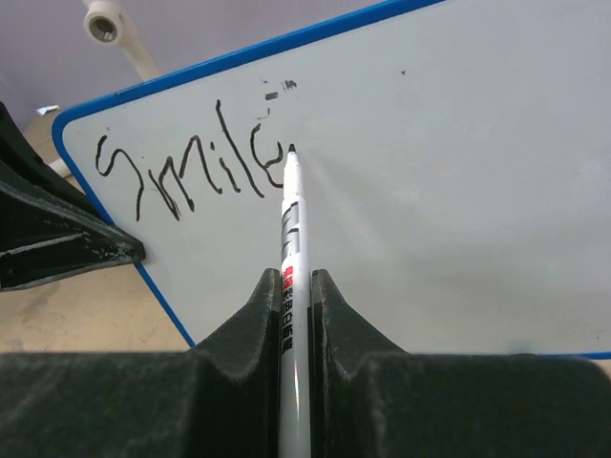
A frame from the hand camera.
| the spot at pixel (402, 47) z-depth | 16.3cm |
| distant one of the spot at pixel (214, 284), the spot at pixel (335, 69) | the spot at pixel (214, 284) |
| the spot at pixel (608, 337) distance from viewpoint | 22.1cm |
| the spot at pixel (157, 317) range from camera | 39.7cm |
